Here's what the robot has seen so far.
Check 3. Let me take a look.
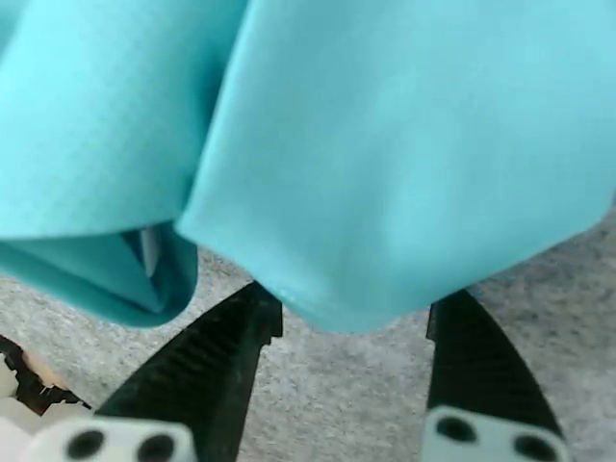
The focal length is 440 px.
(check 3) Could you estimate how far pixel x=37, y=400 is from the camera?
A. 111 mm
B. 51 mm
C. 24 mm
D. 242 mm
D. 242 mm
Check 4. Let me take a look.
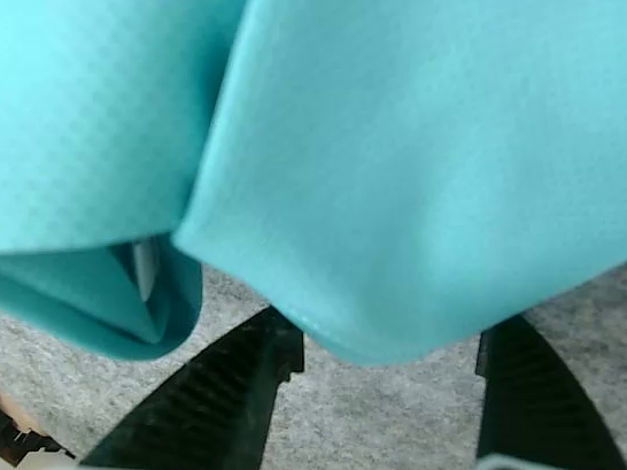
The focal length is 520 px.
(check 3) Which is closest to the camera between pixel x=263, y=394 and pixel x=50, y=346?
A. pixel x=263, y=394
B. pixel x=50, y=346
A. pixel x=263, y=394
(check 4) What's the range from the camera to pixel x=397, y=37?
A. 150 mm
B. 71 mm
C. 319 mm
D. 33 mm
B. 71 mm
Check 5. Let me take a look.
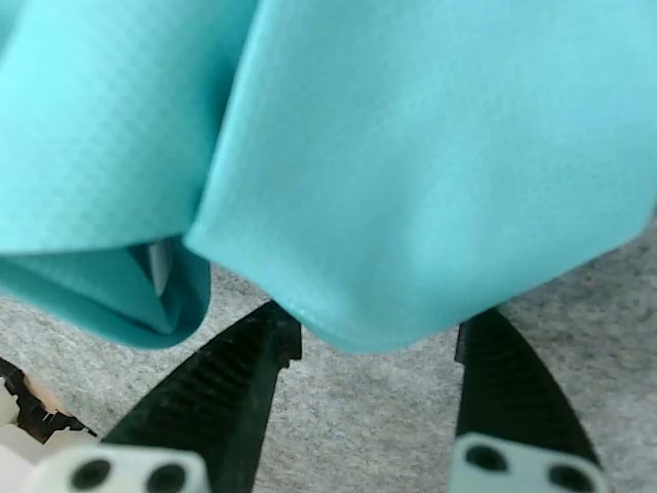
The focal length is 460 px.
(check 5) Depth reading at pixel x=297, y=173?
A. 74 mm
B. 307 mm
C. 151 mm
A. 74 mm
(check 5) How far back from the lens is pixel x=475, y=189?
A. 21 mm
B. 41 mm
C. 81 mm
C. 81 mm
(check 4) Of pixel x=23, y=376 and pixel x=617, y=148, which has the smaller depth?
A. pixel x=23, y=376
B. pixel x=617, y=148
B. pixel x=617, y=148
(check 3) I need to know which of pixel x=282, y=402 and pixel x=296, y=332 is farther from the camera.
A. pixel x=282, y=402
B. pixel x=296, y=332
A. pixel x=282, y=402
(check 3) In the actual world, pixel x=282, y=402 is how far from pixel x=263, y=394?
9 mm
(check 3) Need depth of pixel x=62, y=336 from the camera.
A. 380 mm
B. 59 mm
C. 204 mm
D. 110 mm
C. 204 mm
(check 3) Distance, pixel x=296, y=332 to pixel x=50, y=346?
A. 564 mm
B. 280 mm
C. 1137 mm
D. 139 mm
D. 139 mm
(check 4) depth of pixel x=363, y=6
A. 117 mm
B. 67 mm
B. 67 mm
